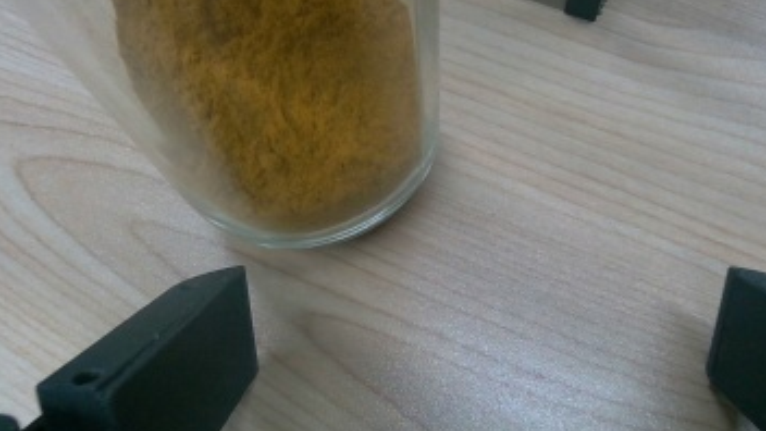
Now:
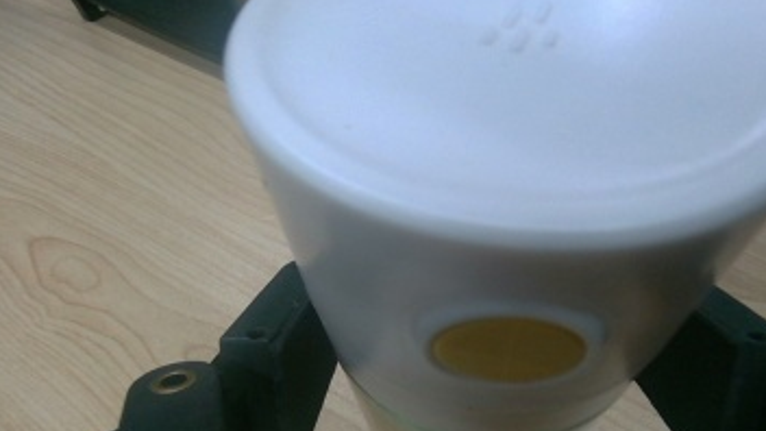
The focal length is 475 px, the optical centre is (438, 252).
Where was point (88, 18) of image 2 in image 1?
out of view
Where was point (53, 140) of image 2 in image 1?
out of view
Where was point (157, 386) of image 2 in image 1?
on the gripper
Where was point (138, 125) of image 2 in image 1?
out of view
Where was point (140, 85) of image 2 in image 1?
out of view
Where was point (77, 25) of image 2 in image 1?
out of view
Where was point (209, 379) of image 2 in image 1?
on the gripper
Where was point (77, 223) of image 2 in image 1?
out of view
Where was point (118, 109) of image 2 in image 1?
out of view
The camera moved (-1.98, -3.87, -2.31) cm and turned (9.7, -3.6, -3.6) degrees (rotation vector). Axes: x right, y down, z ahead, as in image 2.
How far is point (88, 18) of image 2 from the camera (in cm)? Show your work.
In image 1: out of view, so can't triangulate
Depth by eye: about 29.2 cm
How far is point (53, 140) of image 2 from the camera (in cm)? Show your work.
In image 1: out of view, so can't triangulate
Depth by eye: about 22.9 cm
